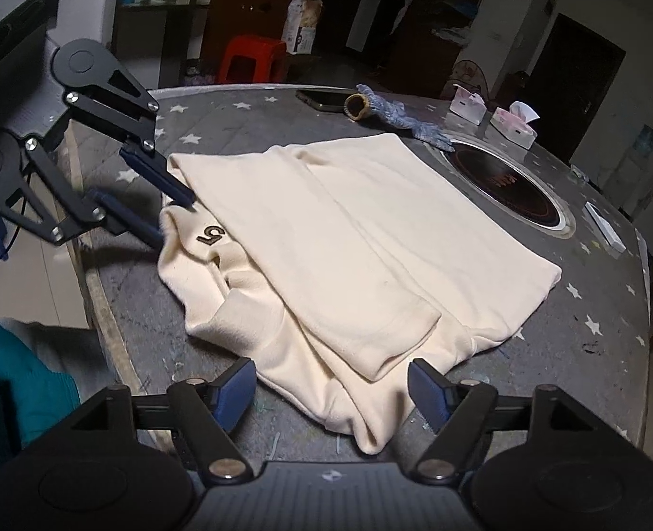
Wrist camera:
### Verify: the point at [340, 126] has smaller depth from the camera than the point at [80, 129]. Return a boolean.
false

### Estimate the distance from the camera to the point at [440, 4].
2946 mm or so.

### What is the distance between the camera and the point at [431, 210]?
355 mm from the camera.

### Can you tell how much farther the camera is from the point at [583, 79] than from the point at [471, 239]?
About 2925 mm.

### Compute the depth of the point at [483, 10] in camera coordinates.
Around 3160 mm.

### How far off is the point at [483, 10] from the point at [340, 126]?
Roughly 4364 mm in a straight line.

